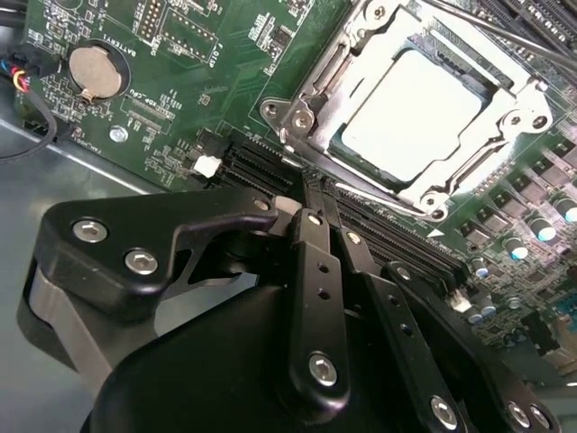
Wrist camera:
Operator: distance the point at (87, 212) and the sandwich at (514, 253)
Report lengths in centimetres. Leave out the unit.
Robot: Not found.
Operator: Where in the image do you see the green motherboard, and how far from the camera (in centimetres)?
Robot: (208, 81), 14.3 cm
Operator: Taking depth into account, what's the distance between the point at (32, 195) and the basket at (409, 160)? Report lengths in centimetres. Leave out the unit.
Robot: No basket visible.
